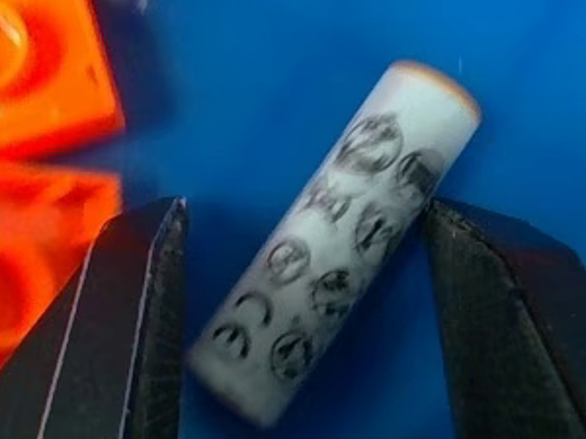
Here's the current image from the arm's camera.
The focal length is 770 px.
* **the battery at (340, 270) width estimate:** 1.4 centimetres.
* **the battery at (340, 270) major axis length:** 5.2 centimetres.
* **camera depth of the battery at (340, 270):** 9.7 centimetres.
